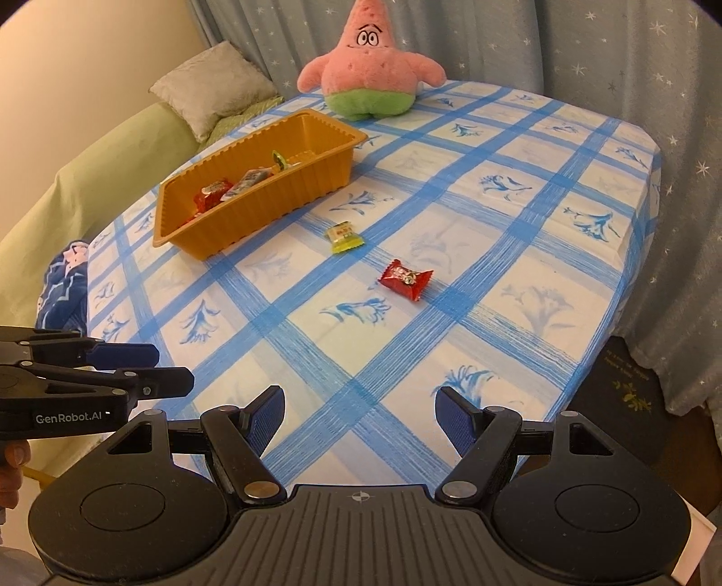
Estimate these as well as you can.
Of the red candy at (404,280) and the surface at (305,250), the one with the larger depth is the surface at (305,250).
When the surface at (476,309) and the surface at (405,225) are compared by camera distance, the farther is the surface at (405,225).
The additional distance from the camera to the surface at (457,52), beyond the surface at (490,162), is 28.5 cm.
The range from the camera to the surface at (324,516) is 5.1 cm.
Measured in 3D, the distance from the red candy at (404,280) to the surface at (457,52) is 78.6 cm.
